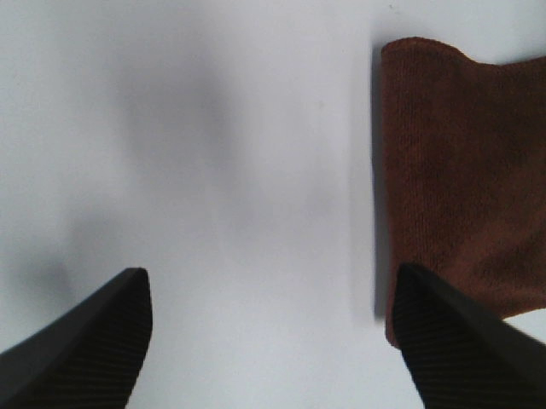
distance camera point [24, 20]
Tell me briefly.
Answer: About 16.7 cm.
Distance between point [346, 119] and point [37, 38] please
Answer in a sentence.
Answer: That's roughly 13.9 cm.
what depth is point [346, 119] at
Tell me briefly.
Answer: 20.9 cm.
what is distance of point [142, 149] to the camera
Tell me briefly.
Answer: 18.0 cm, roughly.
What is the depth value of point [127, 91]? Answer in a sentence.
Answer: It's roughly 17.8 cm from the lens.
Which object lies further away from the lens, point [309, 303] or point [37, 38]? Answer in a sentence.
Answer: Point [309, 303] is farther.
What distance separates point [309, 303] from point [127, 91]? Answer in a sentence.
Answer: I get 12.8 cm.
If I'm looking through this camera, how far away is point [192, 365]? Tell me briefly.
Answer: Somewhere near 18.8 cm.
